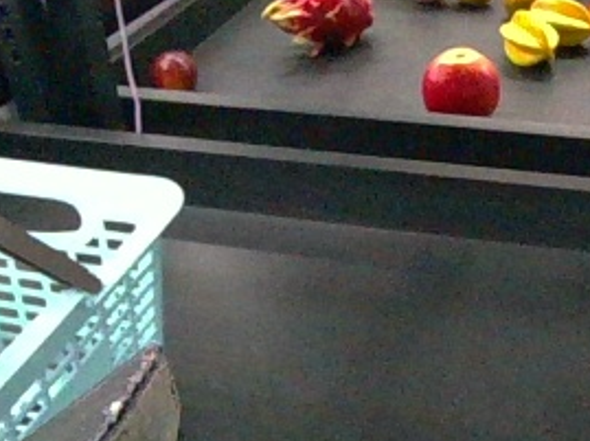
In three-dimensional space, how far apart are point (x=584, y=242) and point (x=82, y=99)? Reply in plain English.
Taking depth into account, point (x=584, y=242) and point (x=82, y=99) are 56 cm apart.
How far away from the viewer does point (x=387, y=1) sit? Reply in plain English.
The estimated depth of point (x=387, y=1) from the camera is 135 cm.
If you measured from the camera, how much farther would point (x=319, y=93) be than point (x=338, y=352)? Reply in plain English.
The camera's distance to point (x=319, y=93) is greater than its distance to point (x=338, y=352) by 40 cm.
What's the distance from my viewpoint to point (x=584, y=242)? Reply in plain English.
Point (x=584, y=242) appears at a camera distance of 77 cm.
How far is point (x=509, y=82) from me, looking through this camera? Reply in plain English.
Seen from the camera, point (x=509, y=82) lies at a depth of 108 cm.
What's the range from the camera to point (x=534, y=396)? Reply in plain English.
Relative to the camera, point (x=534, y=396) sits at a depth of 64 cm.
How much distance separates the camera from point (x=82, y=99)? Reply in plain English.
Point (x=82, y=99) appears at a camera distance of 99 cm.
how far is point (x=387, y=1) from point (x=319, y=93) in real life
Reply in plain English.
Between point (x=319, y=93) and point (x=387, y=1), the distance is 32 cm.
